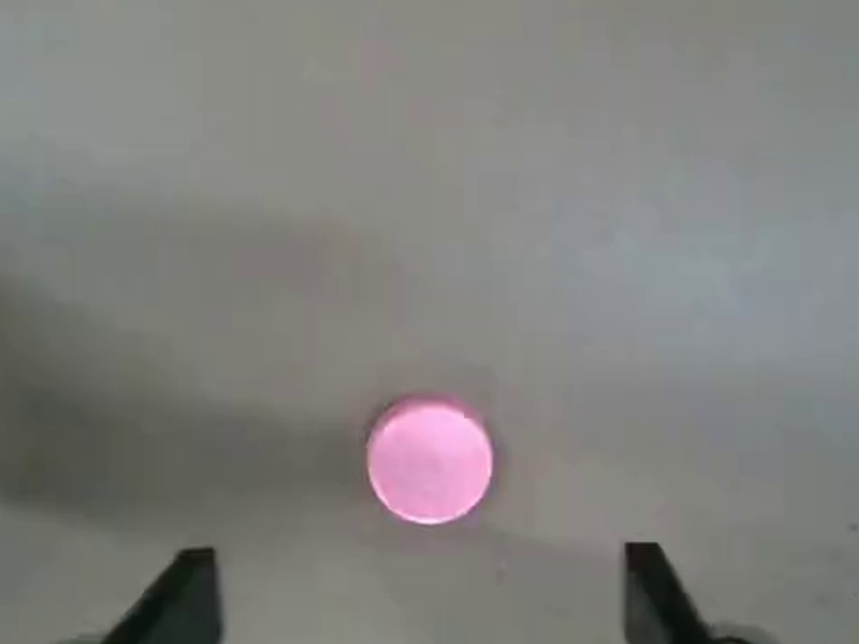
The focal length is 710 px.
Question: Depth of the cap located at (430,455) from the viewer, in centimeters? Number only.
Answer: 22.9

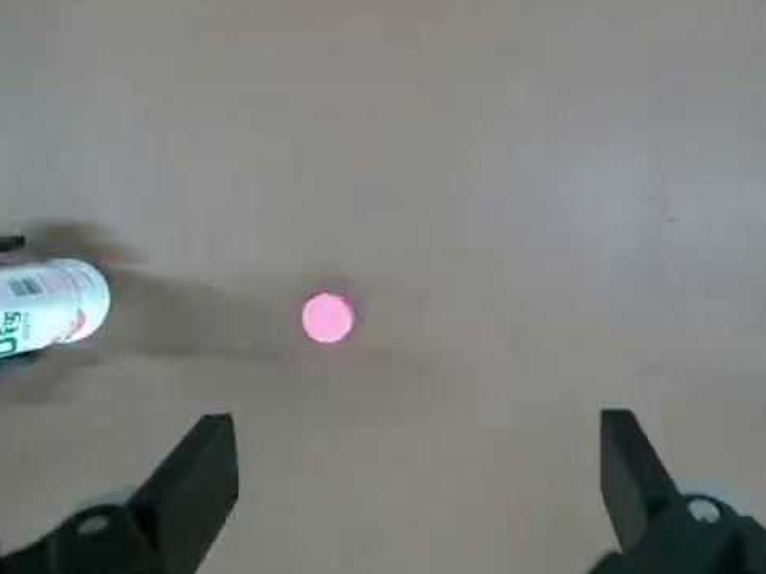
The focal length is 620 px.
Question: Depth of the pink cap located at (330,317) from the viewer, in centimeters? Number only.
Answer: 50.3

